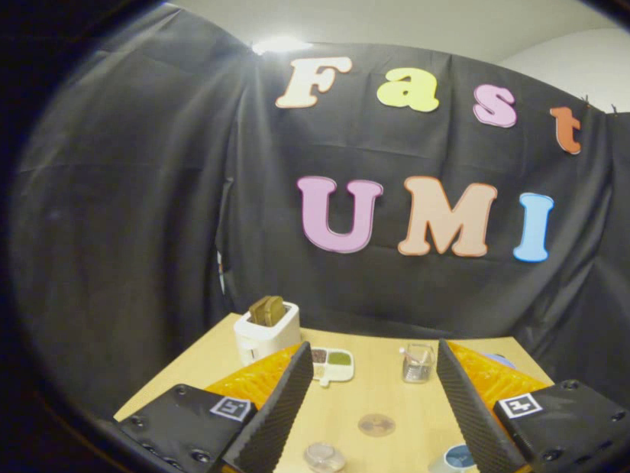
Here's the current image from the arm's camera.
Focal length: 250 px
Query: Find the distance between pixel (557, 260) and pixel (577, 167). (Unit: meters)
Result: Estimated: 0.478 meters.
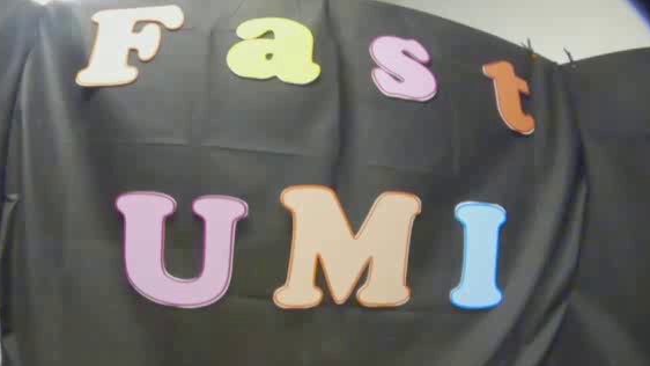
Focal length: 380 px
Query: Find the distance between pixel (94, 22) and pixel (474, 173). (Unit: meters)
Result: Estimated: 1.099 meters.
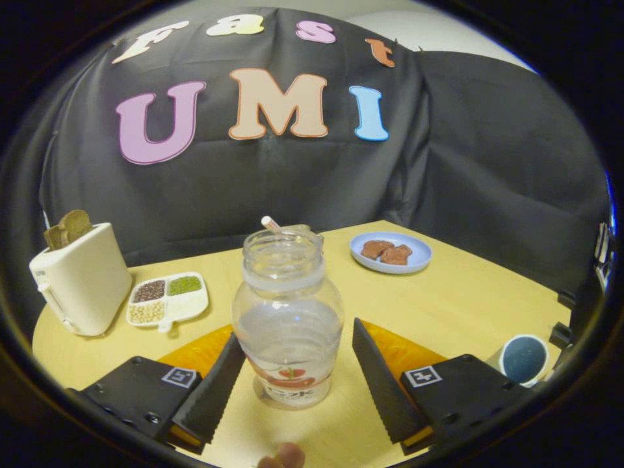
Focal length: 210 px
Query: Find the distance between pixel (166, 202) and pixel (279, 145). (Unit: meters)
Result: Estimated: 0.378 meters.
